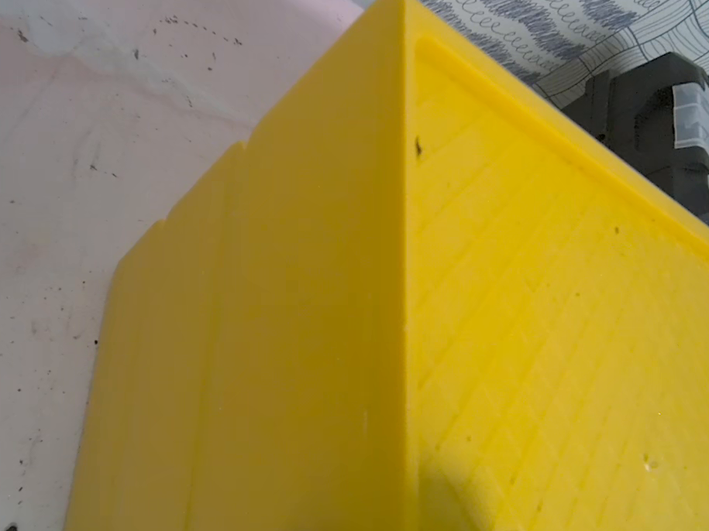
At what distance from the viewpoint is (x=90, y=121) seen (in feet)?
0.966

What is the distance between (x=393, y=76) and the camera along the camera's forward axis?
0.358 feet

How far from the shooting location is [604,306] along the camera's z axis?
0.475 ft

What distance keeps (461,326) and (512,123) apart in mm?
64

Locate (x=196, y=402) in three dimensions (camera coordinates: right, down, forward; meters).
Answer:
(-0.043, 0.036, 0.148)

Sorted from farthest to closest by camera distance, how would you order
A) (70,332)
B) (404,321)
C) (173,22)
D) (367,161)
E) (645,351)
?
(173,22), (70,332), (645,351), (367,161), (404,321)

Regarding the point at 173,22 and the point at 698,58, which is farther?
the point at 698,58

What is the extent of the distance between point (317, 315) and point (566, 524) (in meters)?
0.069

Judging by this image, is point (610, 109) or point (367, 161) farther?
point (610, 109)

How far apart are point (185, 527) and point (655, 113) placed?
1.492 ft

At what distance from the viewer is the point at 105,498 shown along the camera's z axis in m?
0.196

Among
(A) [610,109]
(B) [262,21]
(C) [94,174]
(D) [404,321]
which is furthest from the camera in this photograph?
(A) [610,109]

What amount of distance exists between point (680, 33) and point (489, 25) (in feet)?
0.629

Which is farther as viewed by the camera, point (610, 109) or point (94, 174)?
point (610, 109)

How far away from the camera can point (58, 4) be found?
0.994 ft

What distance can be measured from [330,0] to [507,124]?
13.61 inches

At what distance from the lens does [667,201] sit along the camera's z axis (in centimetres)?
18.5

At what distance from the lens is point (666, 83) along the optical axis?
1.412ft

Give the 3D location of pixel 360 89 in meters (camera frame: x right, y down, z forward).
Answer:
(0.002, -0.037, 0.117)

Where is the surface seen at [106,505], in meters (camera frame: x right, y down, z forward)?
(-0.089, 0.082, 0.194)

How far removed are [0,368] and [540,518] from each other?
23.8cm

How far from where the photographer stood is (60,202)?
274 millimetres

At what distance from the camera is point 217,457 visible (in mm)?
129
